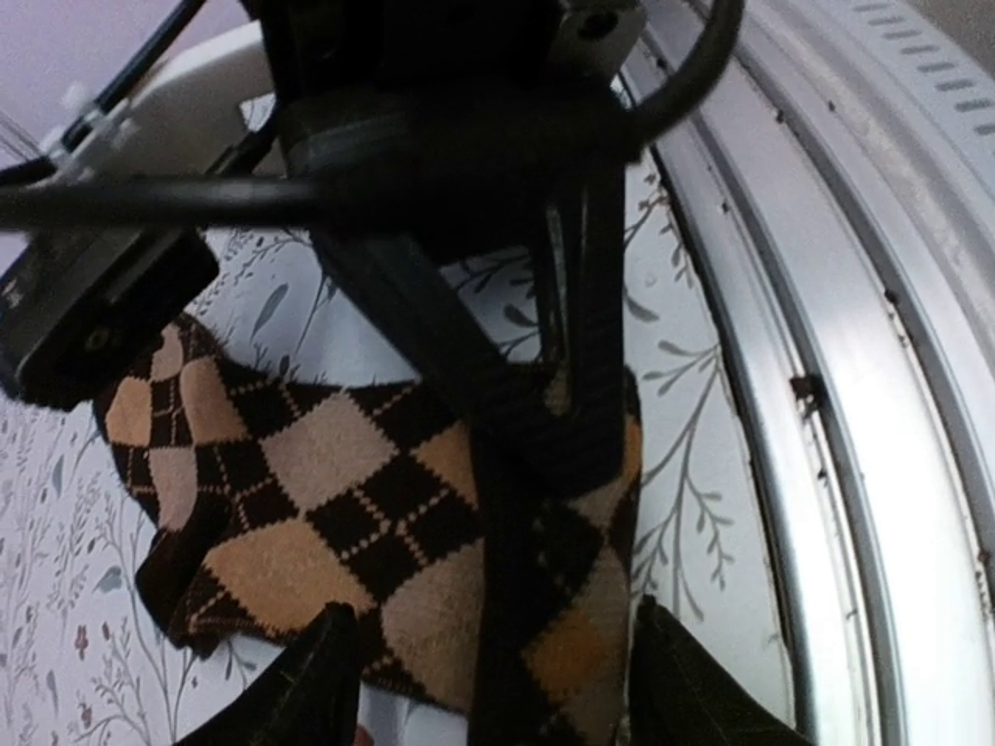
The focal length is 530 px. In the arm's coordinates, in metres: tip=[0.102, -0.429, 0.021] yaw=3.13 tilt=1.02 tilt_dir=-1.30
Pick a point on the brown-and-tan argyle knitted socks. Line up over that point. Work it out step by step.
Brown-and-tan argyle knitted socks: at (311, 482)
Where the gripper would land: (494, 634)
Gap right in the picture ≈ -0.060 m
Gap up in the picture ≈ 0.040 m
Picture right, in the arm's axes = (cos(yaw), sin(yaw)) = (cos(3.13), sin(3.13)) = (-1.000, 0.012)
Picture up, in the arm's axes = (-sin(yaw), cos(yaw)) = (-0.012, -1.000)
Move = gap right × picture right + gap up × picture up = -0.060 × (-1.000, 0.012) + 0.040 × (-0.012, -1.000) = (0.060, -0.041) m
Target = tip + move = (0.102, -0.429) + (0.060, -0.041) = (0.162, -0.470) m
Distance to move = √(0.060² + (-0.041)²) = 0.073 m
Lined up before the move (within 0.02 m)? 0.073 ≥ 0.02, so no
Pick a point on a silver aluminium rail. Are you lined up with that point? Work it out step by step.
Silver aluminium rail: at (840, 311)
Where the gripper would land: (494, 634)
Gap right in the picture ≈ 0.082 m
Gap up in the picture ≈ 0.062 m
Picture right, in the arm's axes = (cos(yaw), sin(yaw)) = (cos(3.13), sin(3.13)) = (-1.000, 0.012)
Picture up, in the arm's axes = (-sin(yaw), cos(yaw)) = (-0.012, -1.000)
Move = gap right × picture right + gap up × picture up = 0.082 × (-1.000, 0.012) + 0.062 × (-0.012, -1.000) = (-0.083, -0.061) m
Target = tip + move = (0.102, -0.429) + (-0.083, -0.061) = (0.019, -0.490) m
Distance to move = √((-0.083)² + (-0.061)²) = 0.103 m
Lined up (within 0.02 m)? 0.103 ≥ 0.02, so no
